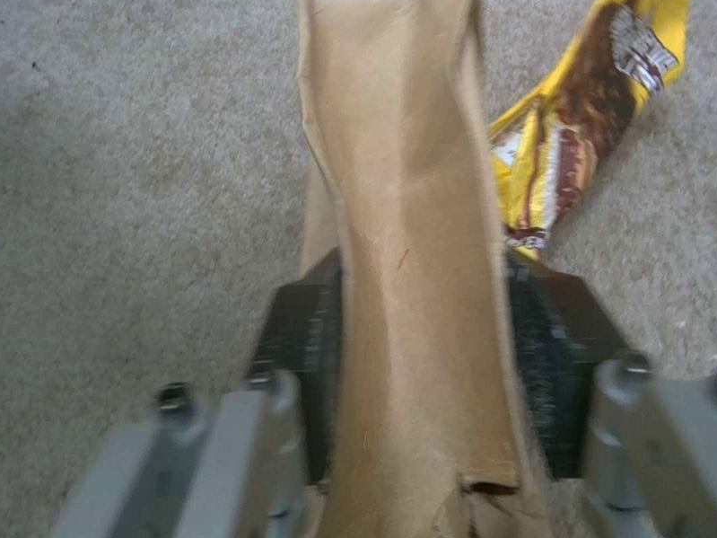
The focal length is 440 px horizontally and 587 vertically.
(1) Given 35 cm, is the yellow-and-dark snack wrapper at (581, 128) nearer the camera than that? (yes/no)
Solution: yes
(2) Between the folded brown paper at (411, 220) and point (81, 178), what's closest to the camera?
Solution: the folded brown paper at (411, 220)
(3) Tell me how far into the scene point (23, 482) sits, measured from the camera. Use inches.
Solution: 6.2 in
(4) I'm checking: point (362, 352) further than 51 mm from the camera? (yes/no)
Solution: yes
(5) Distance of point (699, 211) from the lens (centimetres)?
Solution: 20.0 cm
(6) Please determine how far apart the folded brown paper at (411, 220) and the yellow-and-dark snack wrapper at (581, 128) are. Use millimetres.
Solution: 104 mm
